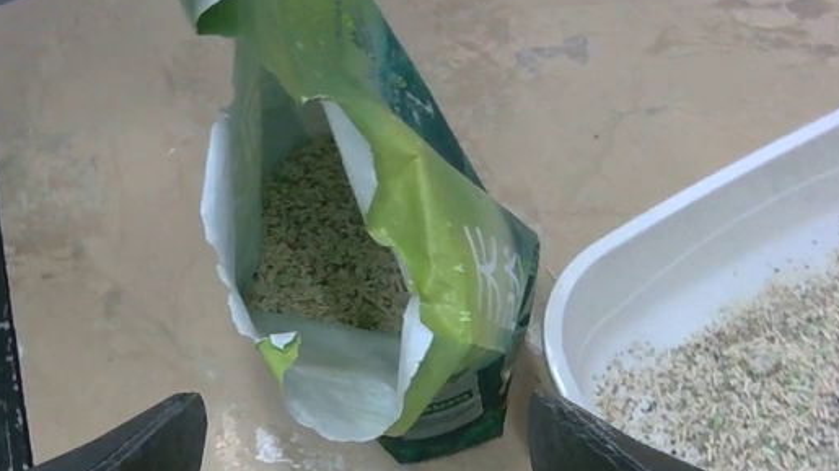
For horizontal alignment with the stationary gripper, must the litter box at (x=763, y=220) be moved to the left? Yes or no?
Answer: yes
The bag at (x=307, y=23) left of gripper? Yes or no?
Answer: yes
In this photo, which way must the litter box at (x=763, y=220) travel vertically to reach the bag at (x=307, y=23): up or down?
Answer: up
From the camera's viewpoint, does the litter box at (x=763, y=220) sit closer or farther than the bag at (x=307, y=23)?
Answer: farther
